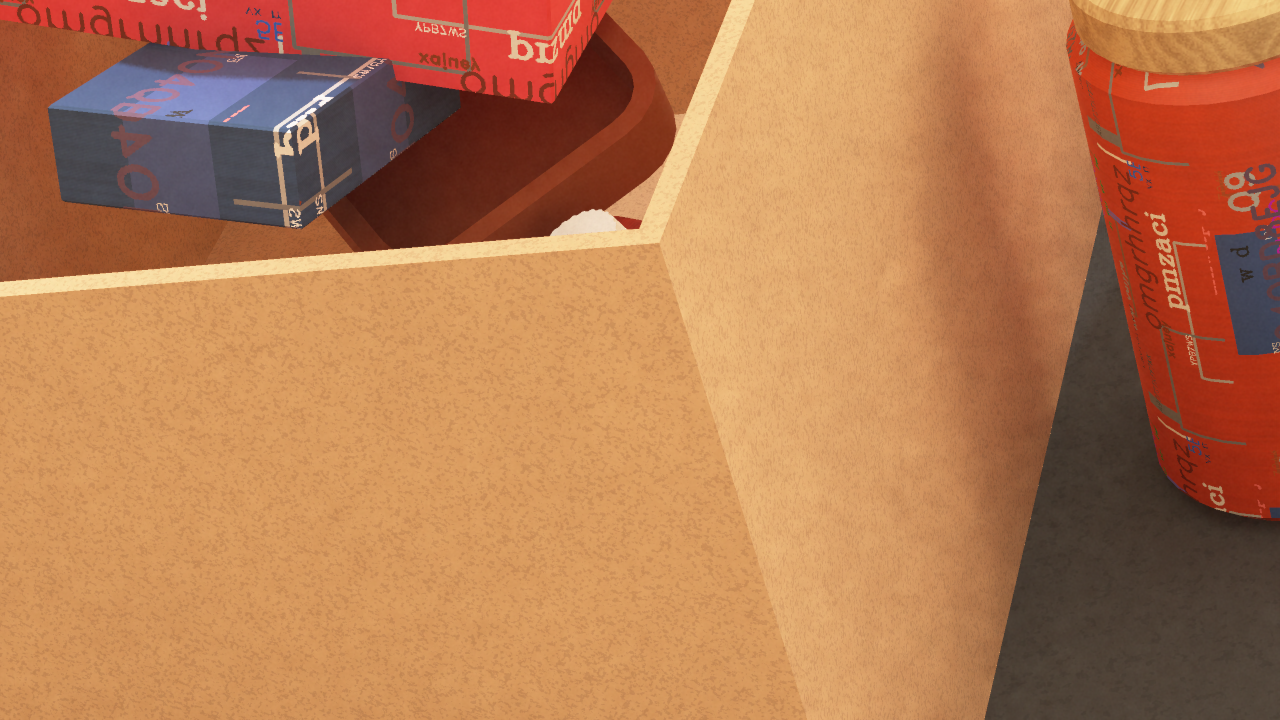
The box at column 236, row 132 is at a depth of 89.3 cm.
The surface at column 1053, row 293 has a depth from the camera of 95.7 cm.
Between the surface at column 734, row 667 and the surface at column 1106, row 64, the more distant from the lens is the surface at column 1106, row 64.
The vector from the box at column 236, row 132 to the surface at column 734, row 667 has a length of 24.7 cm.
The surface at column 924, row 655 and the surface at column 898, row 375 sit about 6.5 cm from each other.
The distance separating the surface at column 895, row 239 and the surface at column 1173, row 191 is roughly 7.1 cm.
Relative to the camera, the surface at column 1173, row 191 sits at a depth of 82.9 cm.
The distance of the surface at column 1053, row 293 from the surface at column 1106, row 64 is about 14.0 cm.
